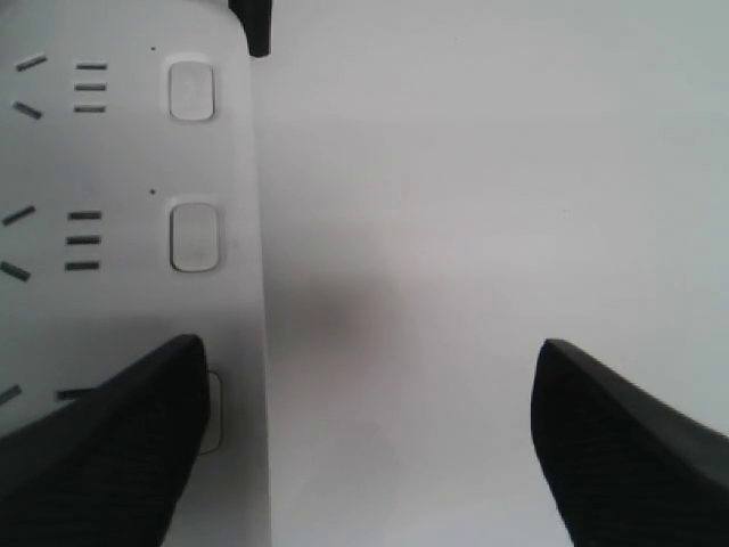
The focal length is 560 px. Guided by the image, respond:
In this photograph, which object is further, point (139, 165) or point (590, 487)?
point (139, 165)

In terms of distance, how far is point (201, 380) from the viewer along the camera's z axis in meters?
0.10

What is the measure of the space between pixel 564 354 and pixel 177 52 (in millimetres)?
125

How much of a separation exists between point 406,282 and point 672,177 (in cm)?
11.0

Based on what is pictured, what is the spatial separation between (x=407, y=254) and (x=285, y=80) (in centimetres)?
7.1

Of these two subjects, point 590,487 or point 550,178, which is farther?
point 550,178

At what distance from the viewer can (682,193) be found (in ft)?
0.67

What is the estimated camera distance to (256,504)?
0.415 ft

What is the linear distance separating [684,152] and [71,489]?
22.0 centimetres

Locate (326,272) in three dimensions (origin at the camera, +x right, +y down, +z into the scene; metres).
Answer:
(-0.011, 0.007, 0.171)

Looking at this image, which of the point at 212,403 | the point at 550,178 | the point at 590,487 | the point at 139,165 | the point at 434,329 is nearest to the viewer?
the point at 590,487

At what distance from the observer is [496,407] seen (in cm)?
16.9

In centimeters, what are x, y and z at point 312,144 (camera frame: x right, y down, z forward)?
(-1.6, -3.4, 18.2)

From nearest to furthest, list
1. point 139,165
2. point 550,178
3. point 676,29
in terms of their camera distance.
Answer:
point 139,165, point 550,178, point 676,29

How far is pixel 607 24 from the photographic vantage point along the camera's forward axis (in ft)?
0.72

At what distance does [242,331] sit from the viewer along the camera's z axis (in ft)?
0.45

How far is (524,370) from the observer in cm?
11.0

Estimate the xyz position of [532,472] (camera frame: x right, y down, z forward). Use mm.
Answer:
(32, 42, 107)

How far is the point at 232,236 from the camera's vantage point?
5.62 inches

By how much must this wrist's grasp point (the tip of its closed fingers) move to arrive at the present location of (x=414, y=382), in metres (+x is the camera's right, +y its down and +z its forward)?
(0.013, 0.005, 0.046)

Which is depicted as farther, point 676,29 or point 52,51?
point 676,29

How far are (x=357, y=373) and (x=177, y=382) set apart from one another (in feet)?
0.25

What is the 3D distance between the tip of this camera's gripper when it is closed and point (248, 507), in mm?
36

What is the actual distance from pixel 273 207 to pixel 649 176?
0.14m

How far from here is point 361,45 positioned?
0.20 metres

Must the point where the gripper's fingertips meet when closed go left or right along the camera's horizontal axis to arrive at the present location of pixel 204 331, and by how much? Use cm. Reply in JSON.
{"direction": "left", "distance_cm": 3.9}

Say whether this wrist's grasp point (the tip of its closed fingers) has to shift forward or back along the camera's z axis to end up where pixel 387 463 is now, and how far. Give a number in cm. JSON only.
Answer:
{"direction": "forward", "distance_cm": 3.8}
